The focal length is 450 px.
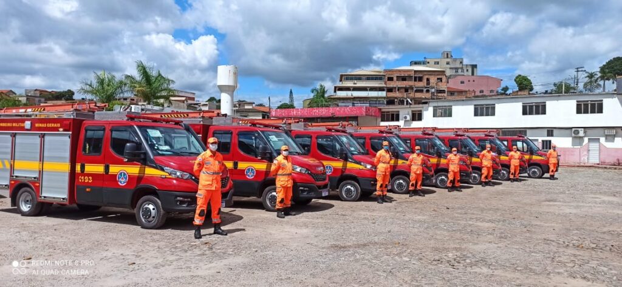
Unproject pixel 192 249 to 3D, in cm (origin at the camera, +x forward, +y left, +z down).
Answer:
(683, 179, 160)

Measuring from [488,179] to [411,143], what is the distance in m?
3.59

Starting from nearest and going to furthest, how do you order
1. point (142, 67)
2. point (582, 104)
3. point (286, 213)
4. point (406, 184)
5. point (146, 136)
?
point (146, 136), point (286, 213), point (406, 184), point (142, 67), point (582, 104)

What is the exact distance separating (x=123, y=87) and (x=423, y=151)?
688 inches

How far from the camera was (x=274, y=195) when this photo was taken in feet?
34.3

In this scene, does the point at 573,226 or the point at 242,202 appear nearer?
the point at 573,226

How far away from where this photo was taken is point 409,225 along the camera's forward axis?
8977 mm

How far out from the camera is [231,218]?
967 cm

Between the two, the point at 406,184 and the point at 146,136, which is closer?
the point at 146,136

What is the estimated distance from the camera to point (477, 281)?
17.7 ft

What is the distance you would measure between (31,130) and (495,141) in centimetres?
1763

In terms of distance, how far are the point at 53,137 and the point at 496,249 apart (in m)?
8.52

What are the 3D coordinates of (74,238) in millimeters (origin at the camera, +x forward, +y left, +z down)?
(7504, 3920, 1580)

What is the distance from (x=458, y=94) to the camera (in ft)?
246

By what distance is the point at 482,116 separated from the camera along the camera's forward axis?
133 feet

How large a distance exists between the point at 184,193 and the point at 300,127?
21.5 feet

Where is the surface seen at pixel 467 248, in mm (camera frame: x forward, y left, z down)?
(7062, -2439, 1639)

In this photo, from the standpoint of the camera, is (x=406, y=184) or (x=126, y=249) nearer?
(x=126, y=249)

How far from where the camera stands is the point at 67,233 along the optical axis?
7.95 m

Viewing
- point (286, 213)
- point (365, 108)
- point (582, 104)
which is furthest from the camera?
point (365, 108)

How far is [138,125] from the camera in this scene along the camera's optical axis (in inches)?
334

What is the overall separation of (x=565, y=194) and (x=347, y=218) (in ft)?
30.0

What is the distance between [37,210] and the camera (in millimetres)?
9445
